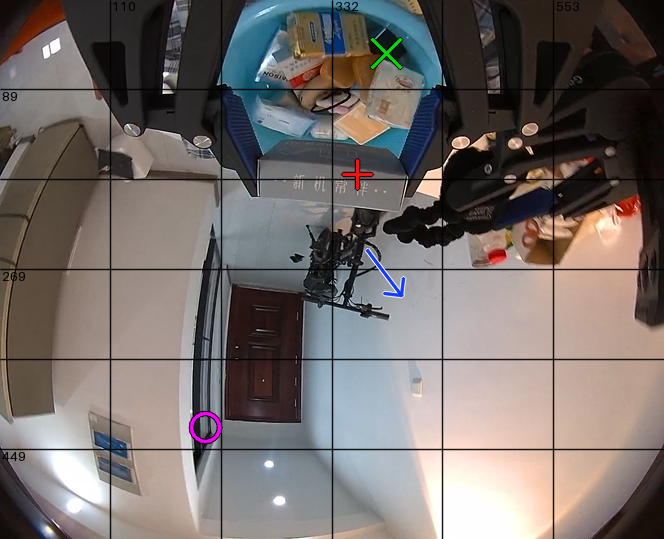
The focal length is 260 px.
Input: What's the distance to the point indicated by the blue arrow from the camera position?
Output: 150.8 cm
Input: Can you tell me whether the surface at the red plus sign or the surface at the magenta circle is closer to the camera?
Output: The surface at the red plus sign
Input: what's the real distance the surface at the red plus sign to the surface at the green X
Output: 23.5 cm
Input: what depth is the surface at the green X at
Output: 21.2 cm
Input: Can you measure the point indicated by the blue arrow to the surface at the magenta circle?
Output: 241.1 cm
